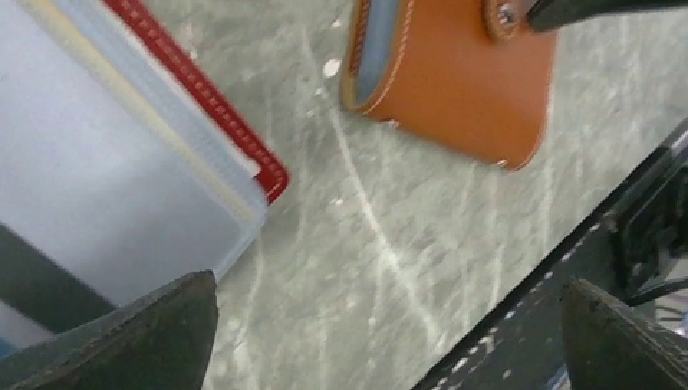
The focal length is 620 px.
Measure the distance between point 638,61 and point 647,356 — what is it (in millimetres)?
358

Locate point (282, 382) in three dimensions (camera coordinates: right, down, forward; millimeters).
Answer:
(-20, 63, 211)

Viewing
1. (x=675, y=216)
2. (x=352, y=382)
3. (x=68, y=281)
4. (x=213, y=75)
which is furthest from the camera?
(x=675, y=216)

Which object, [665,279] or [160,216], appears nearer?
[160,216]

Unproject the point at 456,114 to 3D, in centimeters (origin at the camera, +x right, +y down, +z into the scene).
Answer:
(4.3, -3.1, 23.4)

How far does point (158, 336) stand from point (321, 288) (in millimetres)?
105

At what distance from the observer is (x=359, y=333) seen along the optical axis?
234 millimetres

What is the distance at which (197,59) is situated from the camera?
0.185 m

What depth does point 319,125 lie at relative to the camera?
216mm

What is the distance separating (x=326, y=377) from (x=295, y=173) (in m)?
0.075

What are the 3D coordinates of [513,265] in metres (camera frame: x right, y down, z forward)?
(0.085, 0.035, 0.303)

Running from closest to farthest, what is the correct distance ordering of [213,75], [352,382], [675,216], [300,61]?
[213,75] → [300,61] → [352,382] → [675,216]

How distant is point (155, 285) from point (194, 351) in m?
0.029

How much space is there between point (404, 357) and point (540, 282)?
0.108 metres

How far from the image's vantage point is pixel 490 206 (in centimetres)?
28.7

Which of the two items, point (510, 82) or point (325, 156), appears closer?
point (325, 156)

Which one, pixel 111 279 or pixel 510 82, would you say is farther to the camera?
pixel 510 82

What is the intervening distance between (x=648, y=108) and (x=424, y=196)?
0.242m

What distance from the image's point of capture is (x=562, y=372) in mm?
339

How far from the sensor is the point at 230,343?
0.197 m

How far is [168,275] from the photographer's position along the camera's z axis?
0.533 ft

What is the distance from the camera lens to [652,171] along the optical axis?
0.417 metres

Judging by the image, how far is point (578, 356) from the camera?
12.6 cm
